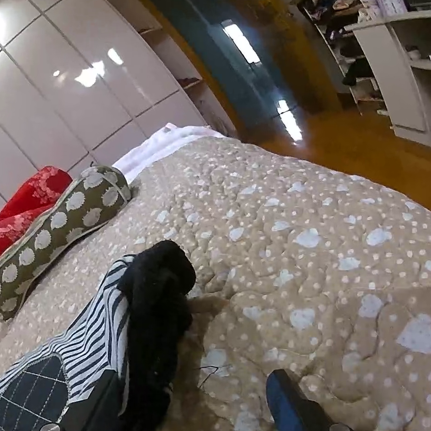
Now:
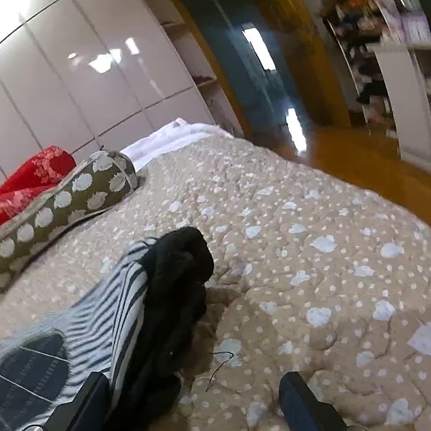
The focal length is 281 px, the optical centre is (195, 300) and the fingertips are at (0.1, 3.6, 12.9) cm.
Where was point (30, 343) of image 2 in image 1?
[32, 367]
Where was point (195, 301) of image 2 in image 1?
[177, 315]
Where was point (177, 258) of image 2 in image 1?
[154, 275]
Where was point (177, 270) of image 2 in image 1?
[156, 287]
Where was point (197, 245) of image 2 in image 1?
[176, 258]
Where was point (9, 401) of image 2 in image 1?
[19, 424]
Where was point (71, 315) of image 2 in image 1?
[67, 337]
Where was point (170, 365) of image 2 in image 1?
[158, 382]
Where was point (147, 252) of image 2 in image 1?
[125, 271]
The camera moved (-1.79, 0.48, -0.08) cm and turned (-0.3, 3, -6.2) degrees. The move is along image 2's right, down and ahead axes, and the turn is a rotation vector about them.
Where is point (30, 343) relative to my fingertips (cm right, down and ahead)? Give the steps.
Match in image 1: (32, 367)
Lens distortion: too large to triangulate
Depth by eye ≈ 18.7 cm
Right of the camera ≈ -12.7 cm
Down from the camera ≈ 3.3 cm
Offset = (right, down, depth) − fingertips = (-12.7, 3.3, 18.7) − (0.1, 3.6, 12.9) = (-12.8, -0.3, 5.8) cm
If I closed now, would that point be between the fingertips? no
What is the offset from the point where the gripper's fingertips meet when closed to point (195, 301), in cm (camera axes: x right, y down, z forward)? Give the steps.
Match in image 1: (177, 315)
Lens distortion: small
Without the rotation = (177, 315) rotated by (0.3, -3, 6.2) degrees = (161, 311)
Shift in x = 161 − 195 = -34 px
Pixels from centre = 161 − 195 = -34 px
Depth = (focal length × move right − pixels from centre × move ahead) / shift = (281 × (-1.79) − (-34) × (-0.08)) / (-34) = (-502.99 − 2.72) / (-34) = -505.71 / (-34) = 14.9 cm
Right of the camera = (x − centre x) × depth / focal length = (195 − 195) × 14.9 / 281 = 0.0 cm
Down from the camera = (y − centre y) × depth / focal length = (301 − 300) × 14.9 / 281 = 0.1 cm
Offset = (right, down, depth) − fingertips = (0.0, 0.1, 14.9) − (0.1, 3.6, 12.9) = (-0.1, -3.5, 2.0) cm
If I closed now, would that point be between the fingertips? no
